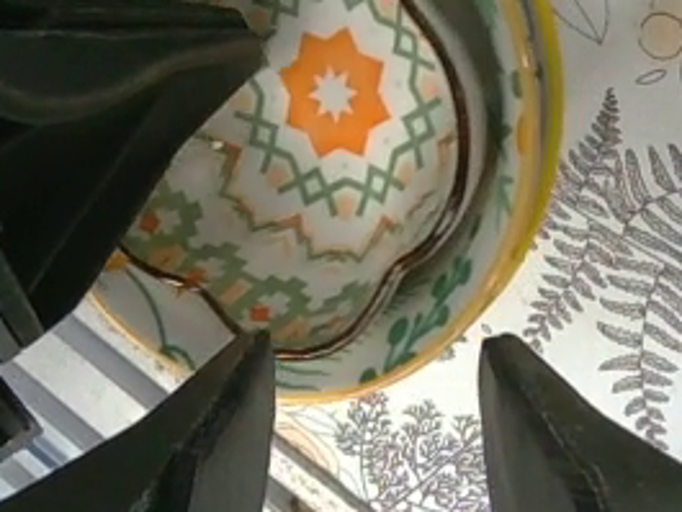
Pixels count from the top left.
viewer distance to point (x=474, y=307) ... 19 cm
camera range to point (x=374, y=289) ... 21 cm
point (x=474, y=124) distance from lens ... 18 cm
